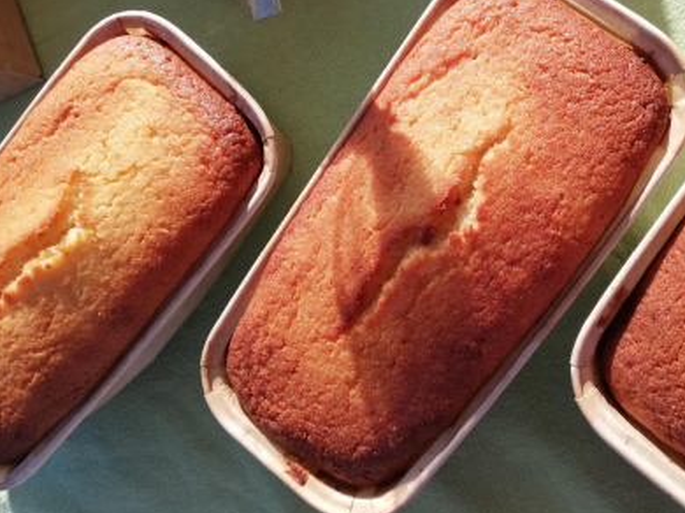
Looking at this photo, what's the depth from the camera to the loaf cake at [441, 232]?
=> 34.6 cm
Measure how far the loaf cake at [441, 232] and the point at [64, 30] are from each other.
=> 19.1 cm
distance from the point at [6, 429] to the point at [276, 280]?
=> 10.7 cm
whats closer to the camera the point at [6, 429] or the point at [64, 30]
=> the point at [6, 429]
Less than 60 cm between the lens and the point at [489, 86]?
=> yes
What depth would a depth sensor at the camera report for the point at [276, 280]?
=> 36.3 cm
